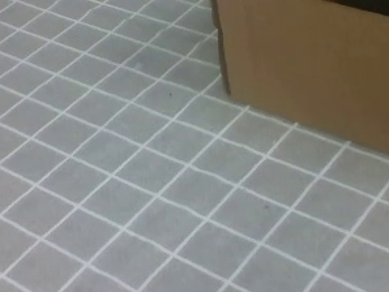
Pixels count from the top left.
Depth of point (105, 182) from the viewer?
[a] 0.305 m
[b] 0.627 m
[b]
How far is point (165, 159) from me, looking through this camera?
[a] 0.149 m
[b] 0.242 m
[c] 0.393 m
[d] 0.638 m
[d]
I want to know how far point (4, 203) is from the camera.
[a] 0.628 m
[b] 0.236 m
[c] 0.385 m
[a]
Tell me the distance between the camera and point (94, 148).
[a] 0.663 m
[b] 1.006 m
[a]
Give me the range from the camera to point (42, 230).
[a] 0.128 m
[b] 0.276 m
[c] 0.059 m
[d] 0.598 m
[d]
